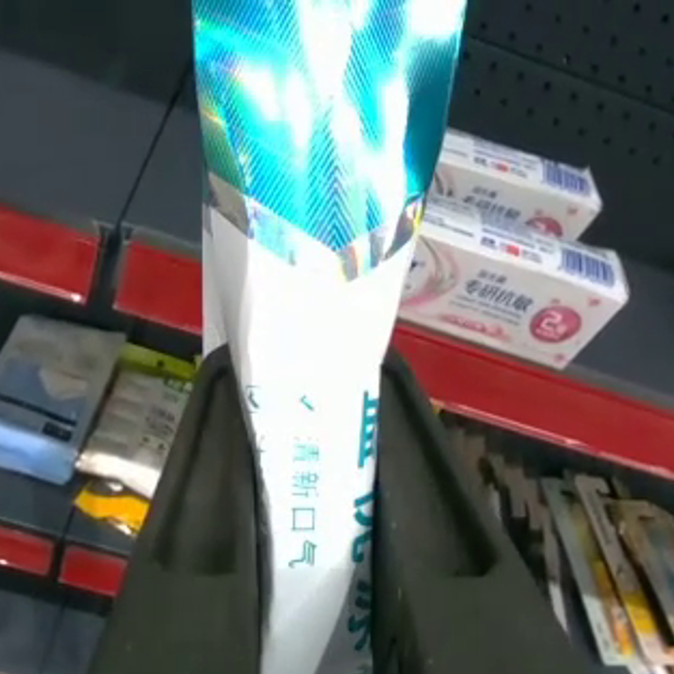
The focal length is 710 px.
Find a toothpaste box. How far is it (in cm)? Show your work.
Position in the image: (513, 289)
Endpoints: (497, 348), (533, 230)
Size in pixels = √((533 − 497)² + (348 − 230)²) = 123 px
Actual size ≈ 6.9 cm
Depth = focal length × actual size ÷ size in pixels = 710 × 6.9 ÷ 123 = 39.8 cm
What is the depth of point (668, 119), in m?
0.61
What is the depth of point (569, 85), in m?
0.60
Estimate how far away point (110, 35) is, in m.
0.54
